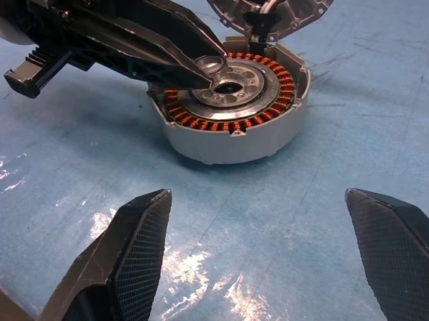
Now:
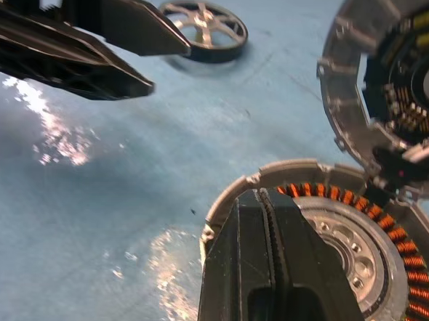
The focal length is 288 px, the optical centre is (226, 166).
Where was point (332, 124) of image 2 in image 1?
[214, 9]
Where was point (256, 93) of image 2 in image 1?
hidden
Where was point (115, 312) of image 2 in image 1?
[104, 170]
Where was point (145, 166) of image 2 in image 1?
[94, 91]
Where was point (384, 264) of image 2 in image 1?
[264, 77]
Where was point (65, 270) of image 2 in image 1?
[57, 162]
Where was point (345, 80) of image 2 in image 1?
out of view
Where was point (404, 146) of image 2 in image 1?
[259, 7]
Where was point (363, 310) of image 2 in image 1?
[254, 97]
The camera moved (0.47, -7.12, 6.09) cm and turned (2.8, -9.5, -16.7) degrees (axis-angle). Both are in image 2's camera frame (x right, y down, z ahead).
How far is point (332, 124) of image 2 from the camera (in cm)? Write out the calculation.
Match in image 1: (214, 9)
Lens distortion: small
Without the rotation = (214, 9) rotated by (-2.8, 9.5, 16.7) degrees = (305, 34)
Parallax in y = 34 - 124 = -90 px
Pixels from centre = 34 - 166 = -132 px
Depth = (focal length * move down - pixels from centre * move ahead) / parallax = (288 * (-7.12) - (-132) * 6.09) / (-90) = (-2050.56 - (-803.88)) / (-90) = -1246.68 / (-90) = 13.9 cm
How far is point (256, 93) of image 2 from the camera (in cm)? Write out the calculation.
Match in image 1: hidden, so can't triangulate
Depth ≈ 23.1 cm
